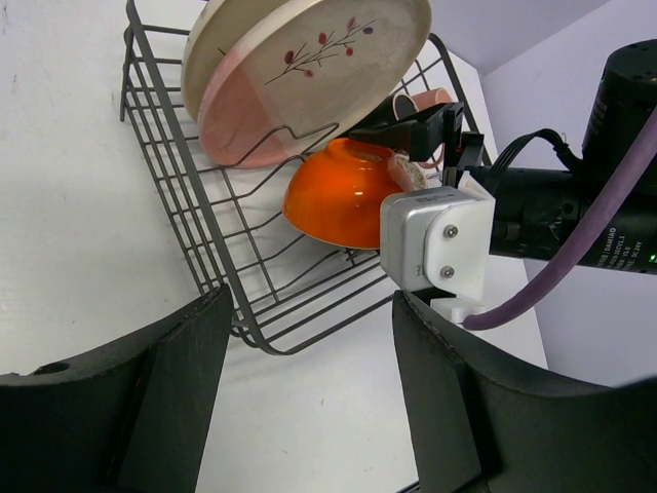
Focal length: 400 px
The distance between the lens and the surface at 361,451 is 40.9 centimeters.
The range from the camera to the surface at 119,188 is 31.6 centimeters.
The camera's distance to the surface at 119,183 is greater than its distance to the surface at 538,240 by 8.5 centimeters.
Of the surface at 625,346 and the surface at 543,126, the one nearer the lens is the surface at 625,346.
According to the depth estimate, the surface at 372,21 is 28.7 centimeters from the camera.
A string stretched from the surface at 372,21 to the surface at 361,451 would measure 39.1 centimeters.
